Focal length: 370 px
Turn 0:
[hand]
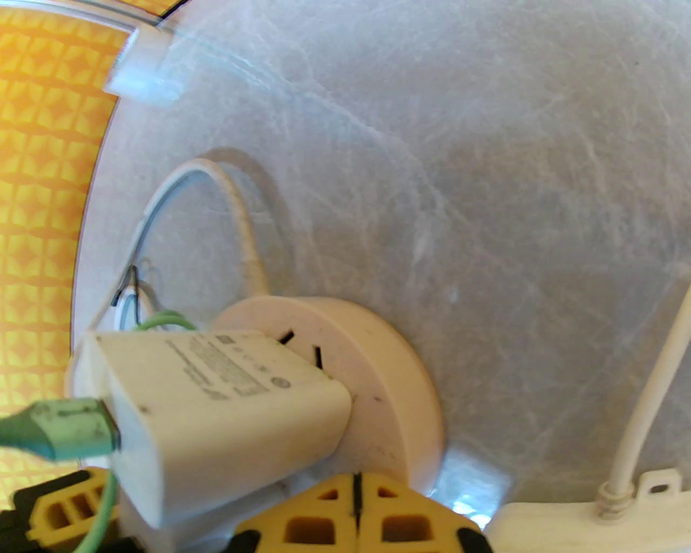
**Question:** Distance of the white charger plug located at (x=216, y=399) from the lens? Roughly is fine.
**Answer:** Approx. 3 inches

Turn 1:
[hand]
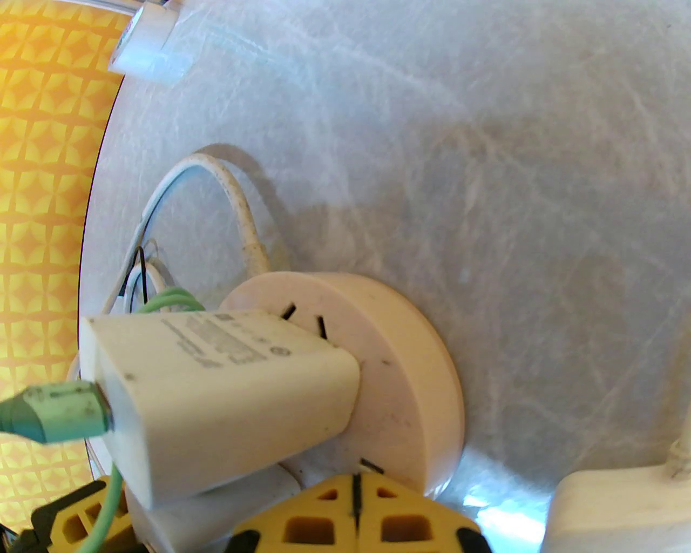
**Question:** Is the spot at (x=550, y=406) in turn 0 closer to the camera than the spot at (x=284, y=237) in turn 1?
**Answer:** Yes

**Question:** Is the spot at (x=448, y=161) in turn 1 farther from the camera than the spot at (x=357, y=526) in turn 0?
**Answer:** Yes

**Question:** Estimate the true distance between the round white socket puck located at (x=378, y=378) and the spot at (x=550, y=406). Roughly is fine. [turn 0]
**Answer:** Approx. 2 inches

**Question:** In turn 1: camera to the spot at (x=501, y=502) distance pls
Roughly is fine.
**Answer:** Approx. 4 inches

